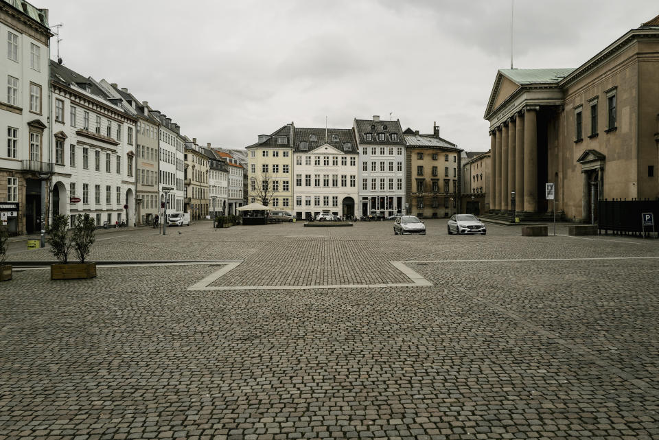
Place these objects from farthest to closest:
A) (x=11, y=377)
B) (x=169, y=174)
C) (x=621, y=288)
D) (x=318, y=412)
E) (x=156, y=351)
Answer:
(x=169, y=174) → (x=621, y=288) → (x=156, y=351) → (x=11, y=377) → (x=318, y=412)

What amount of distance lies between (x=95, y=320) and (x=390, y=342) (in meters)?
4.97

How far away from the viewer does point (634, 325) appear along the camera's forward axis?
746 centimetres

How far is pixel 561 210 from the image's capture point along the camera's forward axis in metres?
50.2

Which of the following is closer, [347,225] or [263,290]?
[263,290]

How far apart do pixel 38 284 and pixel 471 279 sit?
37.2ft

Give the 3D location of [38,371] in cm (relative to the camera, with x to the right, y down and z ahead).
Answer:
(-336, 175, 552)

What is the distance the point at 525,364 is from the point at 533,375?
336 mm

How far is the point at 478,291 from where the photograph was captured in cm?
1075

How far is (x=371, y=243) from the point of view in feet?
86.6

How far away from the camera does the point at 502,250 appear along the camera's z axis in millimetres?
21125

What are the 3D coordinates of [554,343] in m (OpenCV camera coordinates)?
(3.05, 1.68, 6.48)

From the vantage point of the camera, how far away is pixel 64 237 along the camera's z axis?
13.2m

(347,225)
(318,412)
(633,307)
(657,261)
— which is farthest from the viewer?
(347,225)

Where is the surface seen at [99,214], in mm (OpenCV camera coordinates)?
(-22337, -533, 46312)

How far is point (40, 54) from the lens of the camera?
3569 cm

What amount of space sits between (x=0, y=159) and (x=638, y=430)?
122 feet

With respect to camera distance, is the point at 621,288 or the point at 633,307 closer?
the point at 633,307

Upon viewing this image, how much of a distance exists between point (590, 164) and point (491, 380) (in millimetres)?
43270

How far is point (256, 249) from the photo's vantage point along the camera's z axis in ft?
75.0

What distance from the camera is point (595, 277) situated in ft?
41.2

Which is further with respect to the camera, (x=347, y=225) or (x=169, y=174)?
(x=169, y=174)

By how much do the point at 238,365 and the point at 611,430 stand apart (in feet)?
12.6
